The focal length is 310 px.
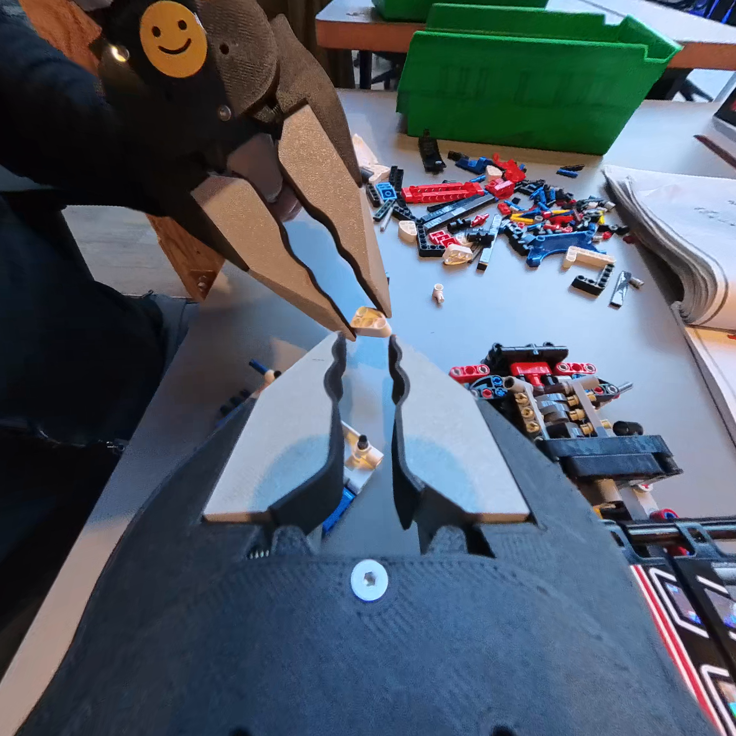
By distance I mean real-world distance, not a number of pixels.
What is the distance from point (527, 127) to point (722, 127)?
1.159 ft

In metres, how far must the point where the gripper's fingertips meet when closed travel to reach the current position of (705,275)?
0.259

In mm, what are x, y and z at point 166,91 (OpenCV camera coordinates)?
(-84, -115, 129)

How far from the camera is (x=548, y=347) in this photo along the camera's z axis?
0.181 meters

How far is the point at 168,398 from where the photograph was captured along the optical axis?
0.198 metres

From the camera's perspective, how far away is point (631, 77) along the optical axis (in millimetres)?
341

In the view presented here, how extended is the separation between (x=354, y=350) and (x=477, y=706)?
0.194 meters

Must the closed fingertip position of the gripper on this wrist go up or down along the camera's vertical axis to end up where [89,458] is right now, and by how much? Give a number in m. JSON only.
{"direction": "down", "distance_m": 0.076}

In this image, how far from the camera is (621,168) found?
0.382 m

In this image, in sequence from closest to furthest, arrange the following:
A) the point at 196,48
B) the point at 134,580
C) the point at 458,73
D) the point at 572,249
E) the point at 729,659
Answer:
1. the point at 134,580
2. the point at 729,659
3. the point at 196,48
4. the point at 572,249
5. the point at 458,73

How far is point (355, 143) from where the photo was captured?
0.406 meters

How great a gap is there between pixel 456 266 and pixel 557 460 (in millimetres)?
200

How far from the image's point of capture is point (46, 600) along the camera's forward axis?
13.9cm

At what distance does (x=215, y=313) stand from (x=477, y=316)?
0.205 m

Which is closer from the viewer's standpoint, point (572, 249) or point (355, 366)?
point (355, 366)

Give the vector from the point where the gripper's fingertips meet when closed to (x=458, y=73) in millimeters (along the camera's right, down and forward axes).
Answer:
(108, -338, 216)

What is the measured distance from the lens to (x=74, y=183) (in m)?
0.245

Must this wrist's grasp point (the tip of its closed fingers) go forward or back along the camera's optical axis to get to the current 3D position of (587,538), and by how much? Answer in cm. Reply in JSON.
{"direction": "back", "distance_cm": 9.3}

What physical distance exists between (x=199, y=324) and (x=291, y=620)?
23.3 cm

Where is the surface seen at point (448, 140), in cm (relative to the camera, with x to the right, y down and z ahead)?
(11.2, -31.8, 43.2)

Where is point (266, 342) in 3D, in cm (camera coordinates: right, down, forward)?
(-7.4, -1.9, 22.6)

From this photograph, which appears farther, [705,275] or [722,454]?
[705,275]

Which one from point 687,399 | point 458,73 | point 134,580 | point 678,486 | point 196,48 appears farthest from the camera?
point 458,73

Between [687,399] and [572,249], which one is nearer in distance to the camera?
[687,399]

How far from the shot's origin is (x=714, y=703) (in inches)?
2.91

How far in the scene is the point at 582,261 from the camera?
283 millimetres

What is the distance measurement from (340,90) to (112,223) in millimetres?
1454
